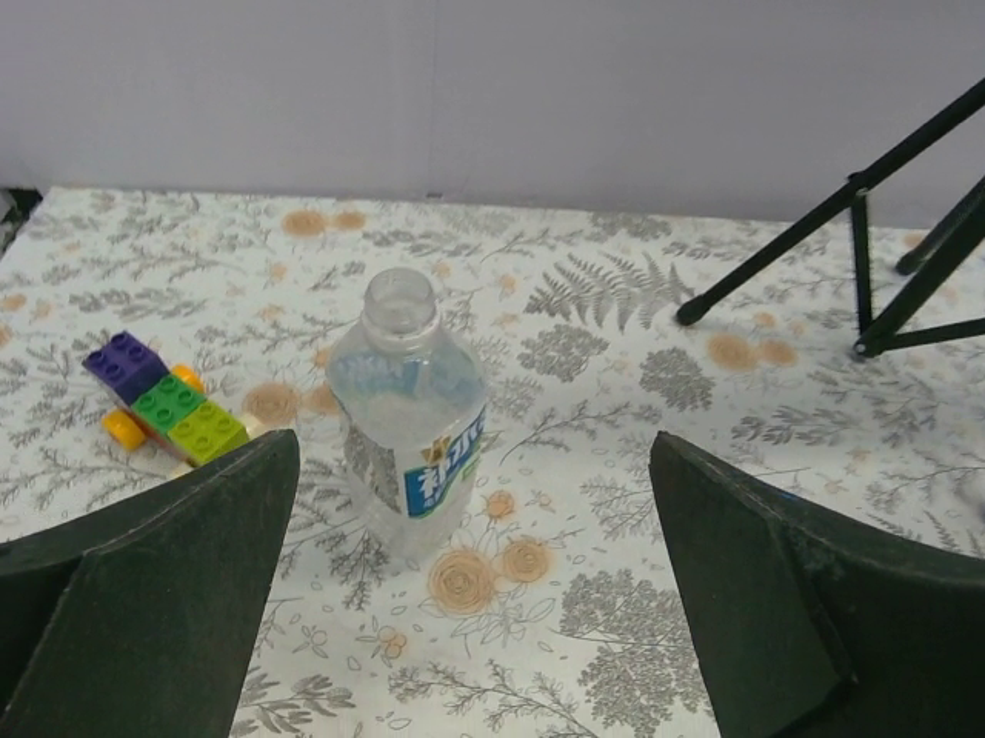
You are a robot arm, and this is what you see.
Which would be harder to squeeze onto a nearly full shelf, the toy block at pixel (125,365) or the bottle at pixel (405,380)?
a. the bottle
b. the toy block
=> a.
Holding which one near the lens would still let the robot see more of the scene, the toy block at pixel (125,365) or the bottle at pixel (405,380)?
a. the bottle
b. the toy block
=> b.
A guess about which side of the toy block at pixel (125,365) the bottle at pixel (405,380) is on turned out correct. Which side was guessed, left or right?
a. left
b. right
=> b.
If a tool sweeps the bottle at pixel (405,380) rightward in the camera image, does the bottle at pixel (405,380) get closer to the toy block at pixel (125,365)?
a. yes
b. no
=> b.
